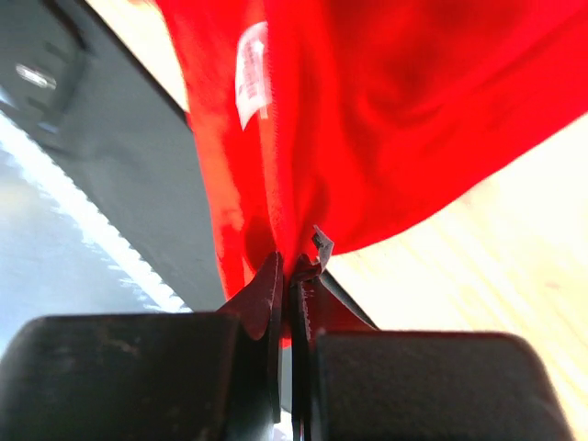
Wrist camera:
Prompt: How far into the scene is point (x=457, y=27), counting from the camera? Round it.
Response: Depth: 14 cm.

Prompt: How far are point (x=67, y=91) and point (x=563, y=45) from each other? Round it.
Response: Best guess: 25 cm.

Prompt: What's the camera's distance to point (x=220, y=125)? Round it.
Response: The depth is 18 cm.

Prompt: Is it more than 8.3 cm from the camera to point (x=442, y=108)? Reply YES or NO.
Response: YES

